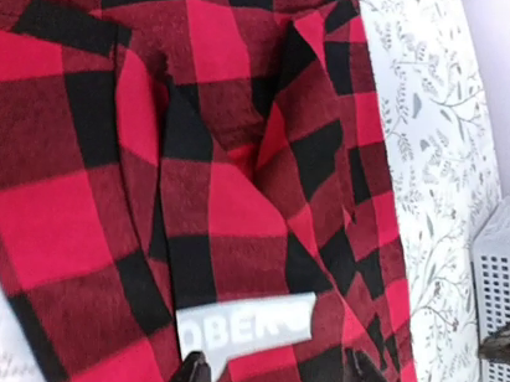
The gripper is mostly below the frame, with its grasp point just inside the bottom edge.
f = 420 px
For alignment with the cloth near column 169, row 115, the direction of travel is left.
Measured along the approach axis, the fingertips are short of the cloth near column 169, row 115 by ten centimetres.
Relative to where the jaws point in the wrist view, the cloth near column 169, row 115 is three centimetres up.
